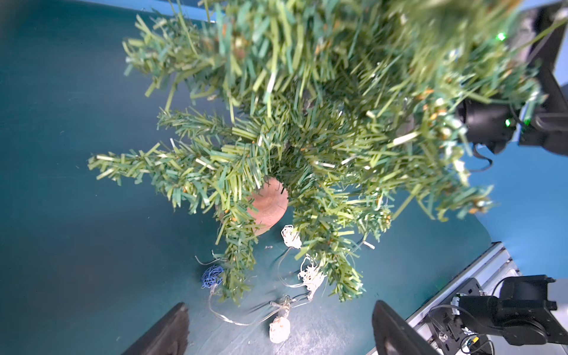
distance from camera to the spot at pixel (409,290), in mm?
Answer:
383 millimetres
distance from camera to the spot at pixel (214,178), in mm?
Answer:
125 millimetres
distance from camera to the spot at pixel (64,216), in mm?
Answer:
240 millimetres
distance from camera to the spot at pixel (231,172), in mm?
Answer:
130 millimetres
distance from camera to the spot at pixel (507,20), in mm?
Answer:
66 millimetres
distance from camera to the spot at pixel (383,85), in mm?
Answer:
91 millimetres
